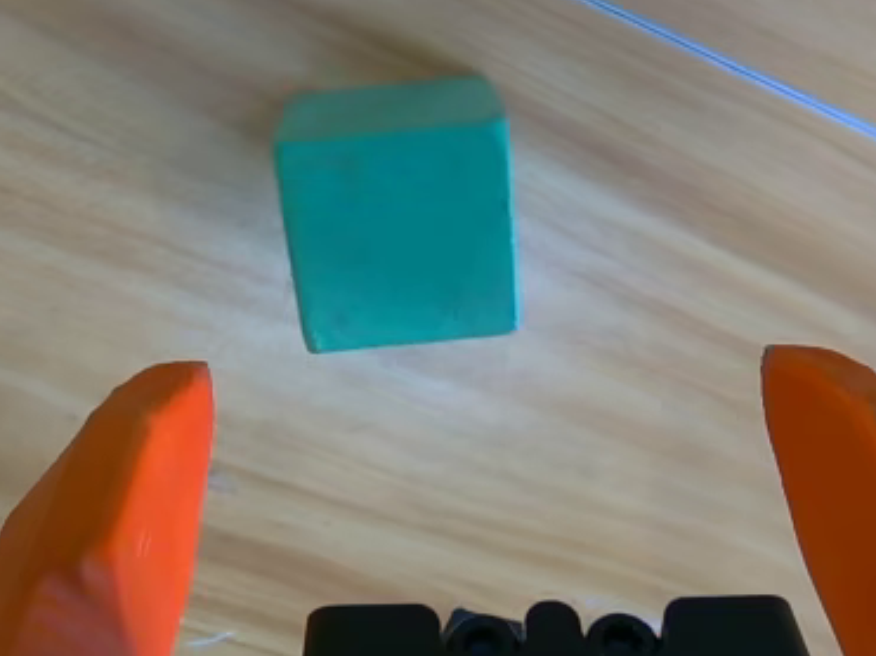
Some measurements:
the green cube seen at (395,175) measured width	3.9 cm
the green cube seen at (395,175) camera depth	15.7 cm
